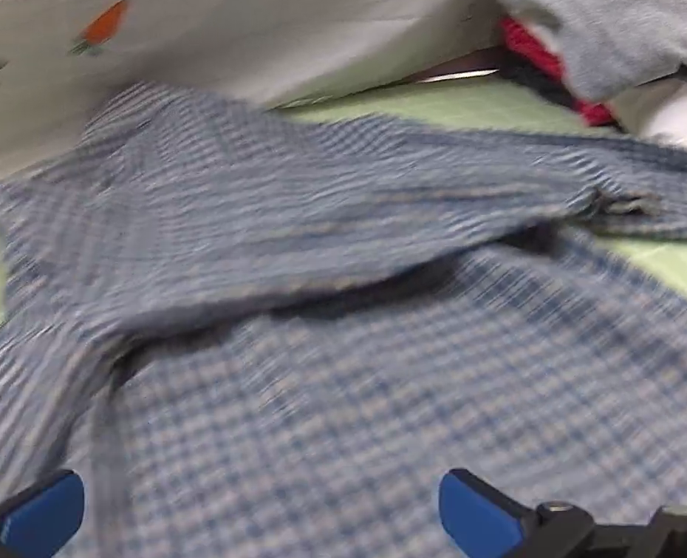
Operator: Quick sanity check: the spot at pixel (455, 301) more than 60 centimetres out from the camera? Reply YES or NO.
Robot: NO
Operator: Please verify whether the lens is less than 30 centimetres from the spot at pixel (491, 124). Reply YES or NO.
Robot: NO
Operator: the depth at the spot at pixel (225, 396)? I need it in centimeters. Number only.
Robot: 25.8
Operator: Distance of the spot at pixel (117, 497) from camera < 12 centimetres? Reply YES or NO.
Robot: NO
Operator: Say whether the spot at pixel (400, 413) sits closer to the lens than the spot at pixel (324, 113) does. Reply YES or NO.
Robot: YES
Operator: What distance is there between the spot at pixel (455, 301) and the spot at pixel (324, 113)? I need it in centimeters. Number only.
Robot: 34.9
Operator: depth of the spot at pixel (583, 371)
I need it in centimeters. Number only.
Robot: 26.5
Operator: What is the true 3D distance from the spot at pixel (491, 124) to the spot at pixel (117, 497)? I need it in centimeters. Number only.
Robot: 49.5
